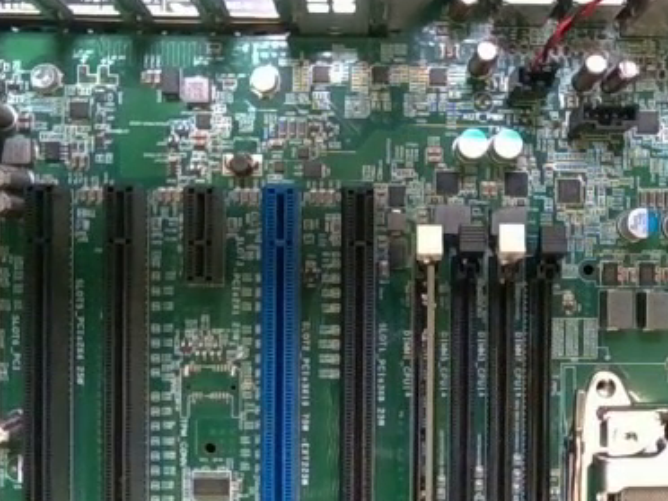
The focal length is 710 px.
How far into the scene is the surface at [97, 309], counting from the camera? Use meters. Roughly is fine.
0.20 meters
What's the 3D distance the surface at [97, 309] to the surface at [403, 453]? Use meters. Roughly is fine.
0.09 meters
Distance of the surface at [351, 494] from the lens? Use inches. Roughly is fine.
7 inches
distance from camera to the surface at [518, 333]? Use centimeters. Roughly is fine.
19 centimeters
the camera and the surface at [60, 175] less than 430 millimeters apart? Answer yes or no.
Yes
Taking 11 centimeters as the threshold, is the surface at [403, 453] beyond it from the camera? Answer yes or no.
Yes
